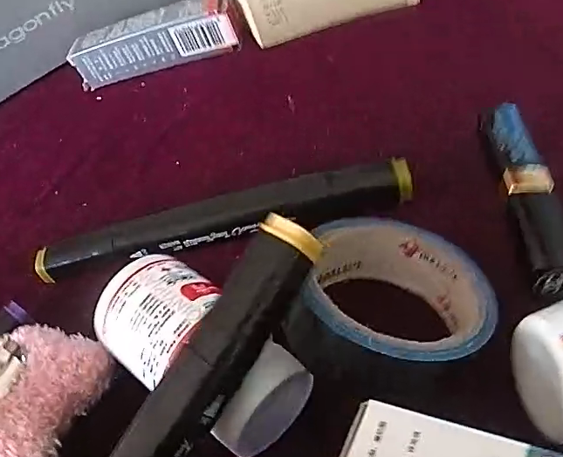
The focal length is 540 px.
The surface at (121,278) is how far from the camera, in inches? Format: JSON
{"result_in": 5.9}
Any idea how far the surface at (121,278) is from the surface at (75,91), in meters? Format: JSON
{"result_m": 0.198}
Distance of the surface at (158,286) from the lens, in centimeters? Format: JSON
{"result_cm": 14.5}
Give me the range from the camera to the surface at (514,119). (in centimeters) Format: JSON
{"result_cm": 18.6}
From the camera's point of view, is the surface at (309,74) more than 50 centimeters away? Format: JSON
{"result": false}
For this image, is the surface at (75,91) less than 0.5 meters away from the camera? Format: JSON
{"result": true}
